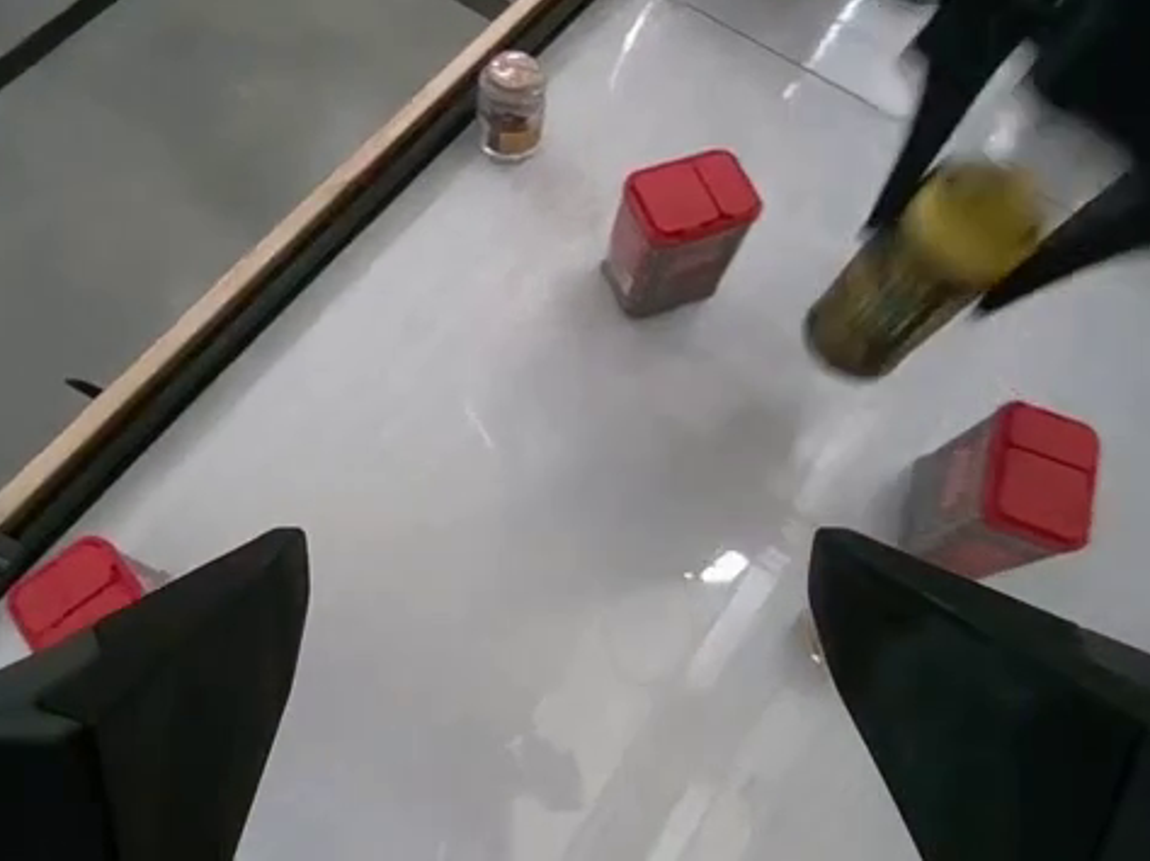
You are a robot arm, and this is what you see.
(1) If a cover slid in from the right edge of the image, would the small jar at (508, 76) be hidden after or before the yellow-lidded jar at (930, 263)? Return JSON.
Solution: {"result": "after"}
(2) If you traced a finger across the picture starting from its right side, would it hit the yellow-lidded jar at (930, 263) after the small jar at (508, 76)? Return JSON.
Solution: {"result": "no"}
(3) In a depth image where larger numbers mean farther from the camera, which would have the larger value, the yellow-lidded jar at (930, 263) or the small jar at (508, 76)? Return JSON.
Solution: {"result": "the small jar"}
